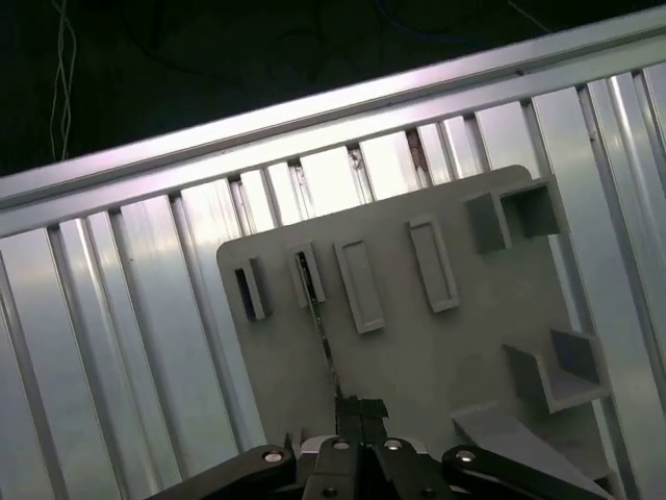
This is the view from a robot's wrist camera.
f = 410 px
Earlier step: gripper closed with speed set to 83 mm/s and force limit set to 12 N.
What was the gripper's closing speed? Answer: 83 mm/s
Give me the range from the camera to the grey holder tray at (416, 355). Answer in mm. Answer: Seen from the camera, the grey holder tray at (416, 355) lies at a depth of 260mm.
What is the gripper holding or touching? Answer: It seems to be holding a thin, dark, strip-like object.
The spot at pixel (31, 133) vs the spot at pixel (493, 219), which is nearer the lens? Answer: Between the spot at pixel (31, 133) and the spot at pixel (493, 219), the one that comes first in depth is the spot at pixel (493, 219).
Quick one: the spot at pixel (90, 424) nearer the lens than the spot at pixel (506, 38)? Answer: Yes.
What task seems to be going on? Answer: The gripper seems to be putting a thin, flat item into a slot on a holder, or taking it out.
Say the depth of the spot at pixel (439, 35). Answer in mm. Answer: From the lens, the spot at pixel (439, 35) is about 1108mm away.
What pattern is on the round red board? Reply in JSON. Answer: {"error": "The board is not round or red; it is a grey, roughly rectangular plate with rounded corners.", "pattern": null}
